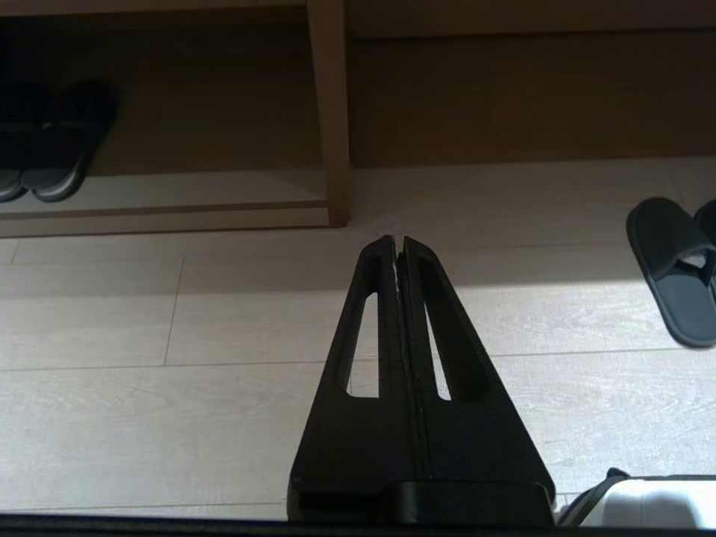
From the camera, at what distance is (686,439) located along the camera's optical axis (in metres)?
0.67

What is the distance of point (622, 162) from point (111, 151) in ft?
3.12

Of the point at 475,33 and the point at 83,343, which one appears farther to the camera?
the point at 475,33

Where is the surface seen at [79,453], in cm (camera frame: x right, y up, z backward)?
(-39.6, -26.3, -67.9)

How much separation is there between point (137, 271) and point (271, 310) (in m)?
0.25

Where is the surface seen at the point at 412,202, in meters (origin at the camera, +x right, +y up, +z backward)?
(0.099, 0.122, -0.892)

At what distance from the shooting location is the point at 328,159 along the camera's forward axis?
72.5cm

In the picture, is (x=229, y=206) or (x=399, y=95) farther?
(x=399, y=95)

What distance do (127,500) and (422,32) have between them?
3.512ft

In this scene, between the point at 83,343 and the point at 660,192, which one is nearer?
the point at 83,343

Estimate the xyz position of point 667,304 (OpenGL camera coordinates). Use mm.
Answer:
(492, -57, -767)

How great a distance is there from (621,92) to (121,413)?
111.9cm

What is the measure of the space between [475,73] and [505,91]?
0.08 meters

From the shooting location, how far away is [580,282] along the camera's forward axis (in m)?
0.80

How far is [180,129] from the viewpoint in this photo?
895 millimetres

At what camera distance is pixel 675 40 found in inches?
43.16

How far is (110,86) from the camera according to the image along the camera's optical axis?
95.9cm

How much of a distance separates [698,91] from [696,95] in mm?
17

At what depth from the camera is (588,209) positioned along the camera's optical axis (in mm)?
874

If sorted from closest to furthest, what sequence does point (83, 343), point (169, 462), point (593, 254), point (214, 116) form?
point (169, 462) < point (83, 343) < point (593, 254) < point (214, 116)

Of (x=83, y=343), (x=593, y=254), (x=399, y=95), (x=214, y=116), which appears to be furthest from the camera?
(x=399, y=95)

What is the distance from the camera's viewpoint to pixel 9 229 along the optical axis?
2.760 feet

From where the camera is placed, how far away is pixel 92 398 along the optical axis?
718mm
